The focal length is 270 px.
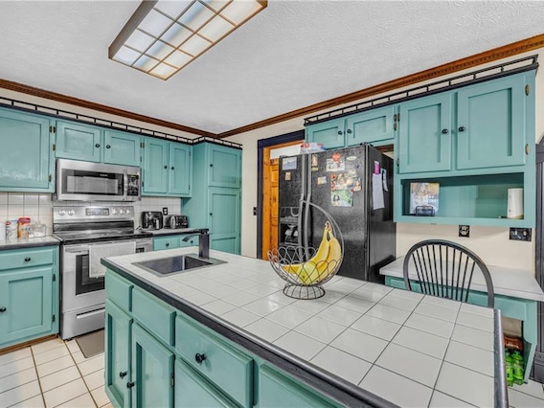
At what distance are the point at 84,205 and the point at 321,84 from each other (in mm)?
2898

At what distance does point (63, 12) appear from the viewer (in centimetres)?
176

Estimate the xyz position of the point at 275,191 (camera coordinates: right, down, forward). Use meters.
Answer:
(0.06, -0.21, 4.46)

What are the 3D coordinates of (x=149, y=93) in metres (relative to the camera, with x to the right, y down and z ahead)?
(-1.30, -1.18, 2.94)

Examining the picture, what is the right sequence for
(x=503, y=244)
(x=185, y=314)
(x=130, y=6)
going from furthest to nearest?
(x=503, y=244) > (x=130, y=6) > (x=185, y=314)

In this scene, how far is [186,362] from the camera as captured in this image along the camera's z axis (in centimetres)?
101

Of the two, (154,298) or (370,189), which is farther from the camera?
(370,189)

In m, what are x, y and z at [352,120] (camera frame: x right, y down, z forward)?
(0.75, -0.78, 2.50)

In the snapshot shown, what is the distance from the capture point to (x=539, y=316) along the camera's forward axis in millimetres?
1905

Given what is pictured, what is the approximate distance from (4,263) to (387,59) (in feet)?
11.7

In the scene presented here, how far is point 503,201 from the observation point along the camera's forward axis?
6.68ft

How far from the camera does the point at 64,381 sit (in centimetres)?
197

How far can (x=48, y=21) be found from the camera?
1832 millimetres

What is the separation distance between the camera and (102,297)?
2745mm

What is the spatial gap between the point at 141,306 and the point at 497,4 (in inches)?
102

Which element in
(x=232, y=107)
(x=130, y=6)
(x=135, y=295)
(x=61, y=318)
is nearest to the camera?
(x=135, y=295)

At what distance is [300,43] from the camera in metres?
2.03

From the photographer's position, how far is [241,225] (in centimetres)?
424

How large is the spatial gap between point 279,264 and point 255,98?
2432 mm

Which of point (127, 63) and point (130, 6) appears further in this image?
point (127, 63)

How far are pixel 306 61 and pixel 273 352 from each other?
225cm

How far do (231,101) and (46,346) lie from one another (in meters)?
2.93

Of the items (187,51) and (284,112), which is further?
(284,112)
